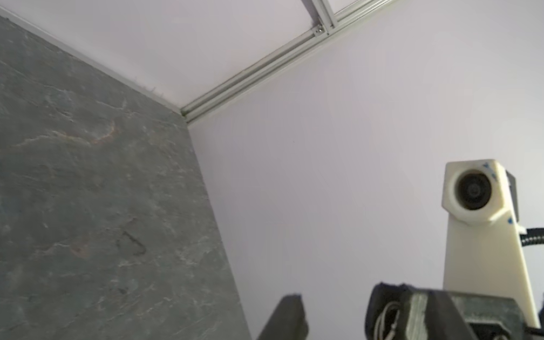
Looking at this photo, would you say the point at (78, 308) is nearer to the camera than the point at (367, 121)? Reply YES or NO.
YES.
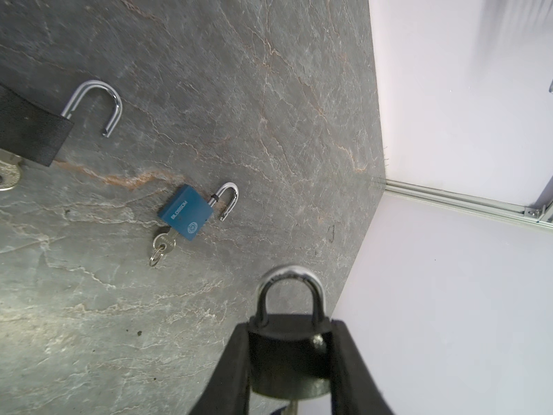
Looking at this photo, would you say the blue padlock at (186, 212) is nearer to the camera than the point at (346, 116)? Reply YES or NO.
YES.
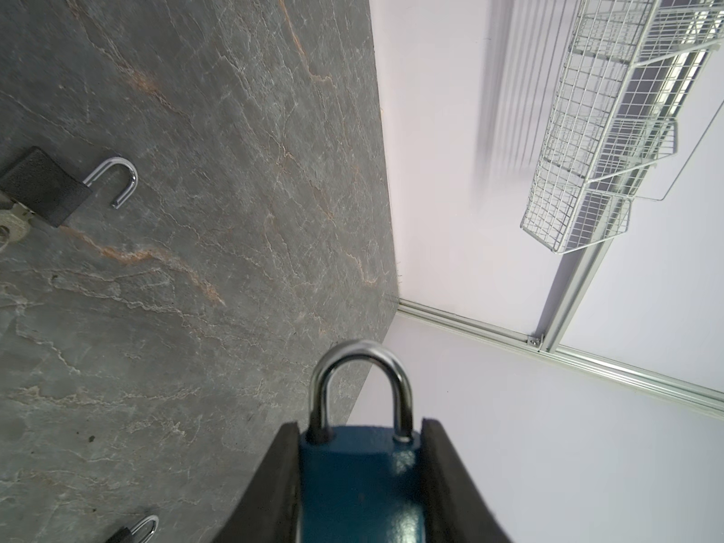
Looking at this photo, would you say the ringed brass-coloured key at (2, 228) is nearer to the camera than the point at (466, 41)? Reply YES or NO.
YES.
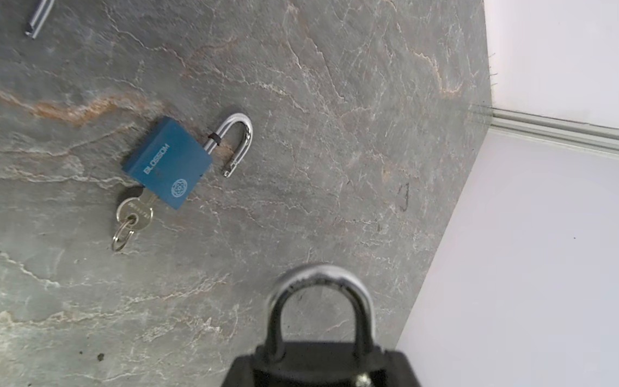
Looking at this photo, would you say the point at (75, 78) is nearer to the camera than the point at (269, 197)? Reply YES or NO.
YES.
